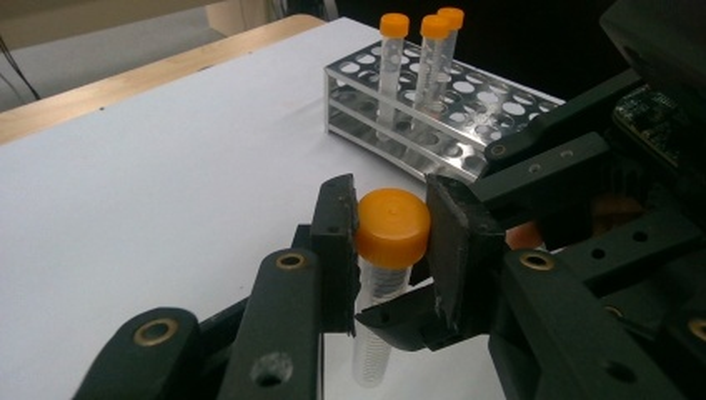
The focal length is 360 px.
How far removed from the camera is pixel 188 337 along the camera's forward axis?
58 millimetres

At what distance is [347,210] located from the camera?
0.088 meters

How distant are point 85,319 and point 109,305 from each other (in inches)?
0.55

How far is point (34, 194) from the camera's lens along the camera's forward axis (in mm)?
300

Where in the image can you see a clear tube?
(373, 359)

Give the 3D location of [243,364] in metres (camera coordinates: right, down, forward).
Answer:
(-0.015, 0.022, 0.049)

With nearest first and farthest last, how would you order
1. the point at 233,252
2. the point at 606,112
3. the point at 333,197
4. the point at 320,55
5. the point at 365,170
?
the point at 333,197, the point at 606,112, the point at 233,252, the point at 365,170, the point at 320,55

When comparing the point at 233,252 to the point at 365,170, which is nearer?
the point at 233,252

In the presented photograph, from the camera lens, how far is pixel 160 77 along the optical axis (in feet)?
1.559

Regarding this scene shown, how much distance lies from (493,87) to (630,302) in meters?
0.269

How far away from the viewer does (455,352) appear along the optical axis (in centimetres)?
22.9

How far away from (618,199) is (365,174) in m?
0.227

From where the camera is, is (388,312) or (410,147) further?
(410,147)

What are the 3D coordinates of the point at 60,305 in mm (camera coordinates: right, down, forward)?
(-192, 69, 235)

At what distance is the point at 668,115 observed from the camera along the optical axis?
107 mm

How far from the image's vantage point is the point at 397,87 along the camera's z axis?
0.300 metres

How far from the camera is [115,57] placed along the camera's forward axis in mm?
1803

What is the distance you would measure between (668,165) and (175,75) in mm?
522
